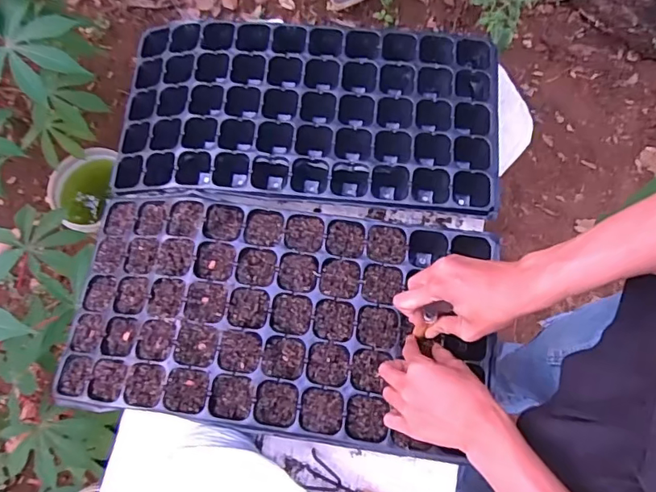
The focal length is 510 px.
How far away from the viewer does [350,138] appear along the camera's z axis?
0.69 meters

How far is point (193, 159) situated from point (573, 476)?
554mm

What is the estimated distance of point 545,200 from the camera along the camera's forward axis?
1638 millimetres

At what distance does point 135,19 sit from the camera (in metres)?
1.61

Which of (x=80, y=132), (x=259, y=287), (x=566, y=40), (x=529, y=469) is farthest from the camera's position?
(x=566, y=40)

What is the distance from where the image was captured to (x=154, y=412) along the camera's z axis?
581mm

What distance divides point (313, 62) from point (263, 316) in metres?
0.36

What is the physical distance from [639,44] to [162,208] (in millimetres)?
1778

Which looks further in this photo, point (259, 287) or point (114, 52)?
point (114, 52)

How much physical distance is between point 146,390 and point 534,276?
0.44 metres

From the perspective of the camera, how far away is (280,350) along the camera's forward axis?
0.60m

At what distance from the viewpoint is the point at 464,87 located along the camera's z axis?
720 millimetres

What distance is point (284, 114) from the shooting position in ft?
2.37

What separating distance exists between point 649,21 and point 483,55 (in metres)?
1.32

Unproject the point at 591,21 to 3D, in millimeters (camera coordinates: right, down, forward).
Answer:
(917, -783, 1781)

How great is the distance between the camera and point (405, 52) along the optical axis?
2.420 ft

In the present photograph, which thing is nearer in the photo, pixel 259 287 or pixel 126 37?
pixel 259 287

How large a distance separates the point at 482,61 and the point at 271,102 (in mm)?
311

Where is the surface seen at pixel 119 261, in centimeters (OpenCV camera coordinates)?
(-27.2, 2.1, 66.7)

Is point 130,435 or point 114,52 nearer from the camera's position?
point 130,435

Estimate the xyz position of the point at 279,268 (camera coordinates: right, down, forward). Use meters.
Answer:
(-0.060, 0.028, 0.630)

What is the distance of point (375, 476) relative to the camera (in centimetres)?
59.4

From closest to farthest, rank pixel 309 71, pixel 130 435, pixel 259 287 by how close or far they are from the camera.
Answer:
pixel 130 435 → pixel 259 287 → pixel 309 71
